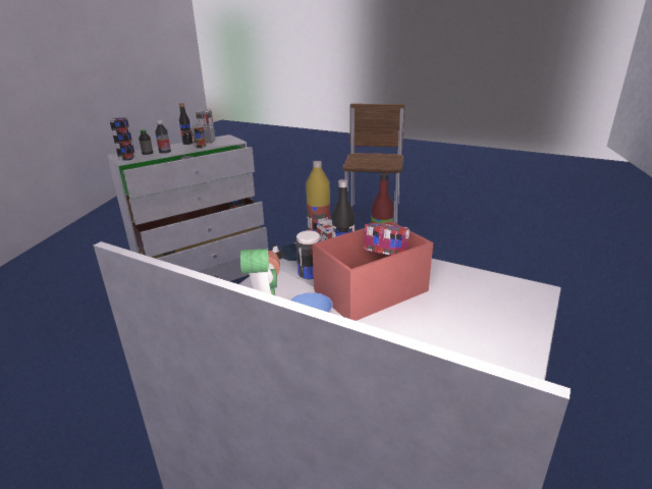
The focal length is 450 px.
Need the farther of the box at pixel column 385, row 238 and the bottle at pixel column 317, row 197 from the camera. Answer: The bottle
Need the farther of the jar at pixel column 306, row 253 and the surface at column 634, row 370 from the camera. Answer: The surface at column 634, row 370
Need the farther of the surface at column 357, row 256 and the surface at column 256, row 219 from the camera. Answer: The surface at column 256, row 219
